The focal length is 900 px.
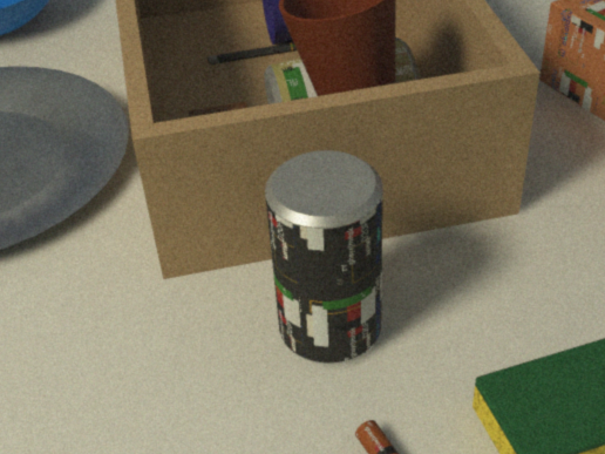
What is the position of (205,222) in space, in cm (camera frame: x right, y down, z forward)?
(-6.4, -0.3, 60.1)

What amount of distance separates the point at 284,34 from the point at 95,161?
217mm

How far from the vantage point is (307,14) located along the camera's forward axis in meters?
0.63

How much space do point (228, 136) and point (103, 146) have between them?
0.20 meters

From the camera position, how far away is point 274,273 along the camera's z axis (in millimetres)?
537

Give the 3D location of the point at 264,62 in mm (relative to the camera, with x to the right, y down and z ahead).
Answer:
(-35, -149, 823)

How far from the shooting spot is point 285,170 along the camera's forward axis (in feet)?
1.68

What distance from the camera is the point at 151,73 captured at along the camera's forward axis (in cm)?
82.0

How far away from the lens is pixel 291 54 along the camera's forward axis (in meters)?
0.83

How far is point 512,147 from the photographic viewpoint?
614 mm

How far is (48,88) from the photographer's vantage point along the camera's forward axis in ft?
2.60

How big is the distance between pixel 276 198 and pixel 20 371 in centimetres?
21.0

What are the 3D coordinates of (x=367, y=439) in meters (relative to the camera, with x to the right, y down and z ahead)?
(0.037, 0.119, 0.506)

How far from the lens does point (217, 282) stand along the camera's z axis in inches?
24.48

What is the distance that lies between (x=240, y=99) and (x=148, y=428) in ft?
1.11

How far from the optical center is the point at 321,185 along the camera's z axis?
0.50 meters
